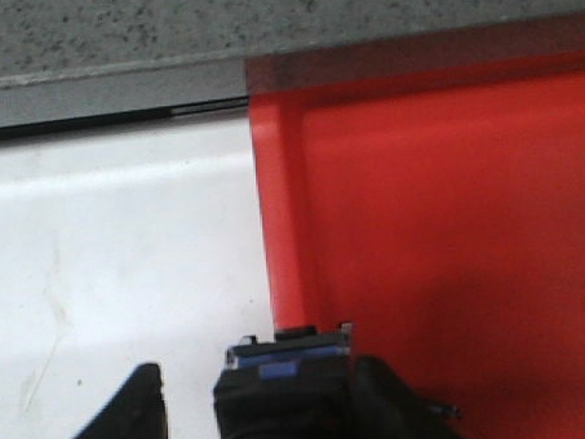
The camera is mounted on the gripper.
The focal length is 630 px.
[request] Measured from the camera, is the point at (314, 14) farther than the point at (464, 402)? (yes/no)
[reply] No
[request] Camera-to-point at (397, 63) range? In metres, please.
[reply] 0.247
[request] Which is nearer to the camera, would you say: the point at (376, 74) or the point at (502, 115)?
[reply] point at (376, 74)
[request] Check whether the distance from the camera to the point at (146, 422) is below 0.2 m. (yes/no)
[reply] Yes
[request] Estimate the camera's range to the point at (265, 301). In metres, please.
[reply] 0.300
